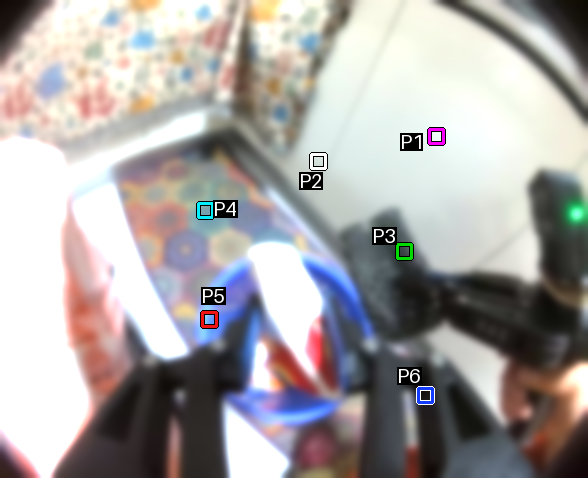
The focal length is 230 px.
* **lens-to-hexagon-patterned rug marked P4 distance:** 0.676 m
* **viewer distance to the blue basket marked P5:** 0.284 m
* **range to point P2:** 0.573 m
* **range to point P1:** 0.321 m
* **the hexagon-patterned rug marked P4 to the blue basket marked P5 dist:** 0.472 m
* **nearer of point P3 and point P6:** point P6
